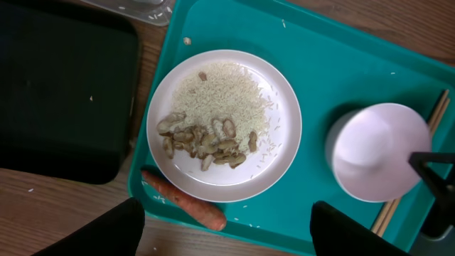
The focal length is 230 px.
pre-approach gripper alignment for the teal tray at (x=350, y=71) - 6 in to the right, 0 in up
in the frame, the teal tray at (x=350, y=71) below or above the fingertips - above
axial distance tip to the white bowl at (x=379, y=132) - 8 in
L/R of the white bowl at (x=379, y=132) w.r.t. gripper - right
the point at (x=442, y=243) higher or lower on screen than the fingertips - lower
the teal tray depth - 12 in
